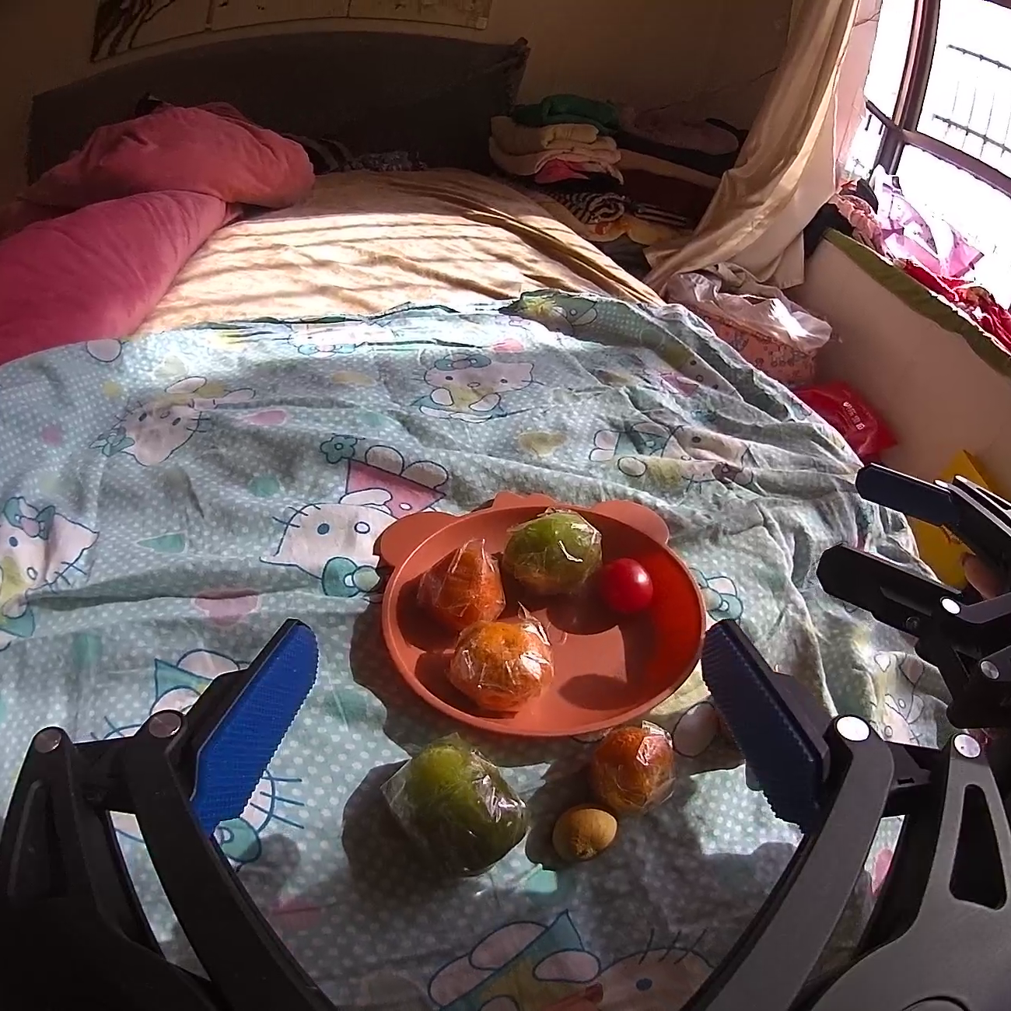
**Order the orange bear-eared plate and the small brown fruit at (584, 834) by distance to the camera: which is closest?**
the small brown fruit

**Between the small brown fruit at (584, 834) and the Hello Kitty blanket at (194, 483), what's the distance?**
26.9 centimeters

**the wrapped green fruit at (552, 542) how wide**
5.0 centimeters

**Give me the direct distance from the red tomato at (626, 584) to the wrapped green fruit at (552, 542).**
4.5 centimeters

**The red tomato width?**
2.9 centimeters

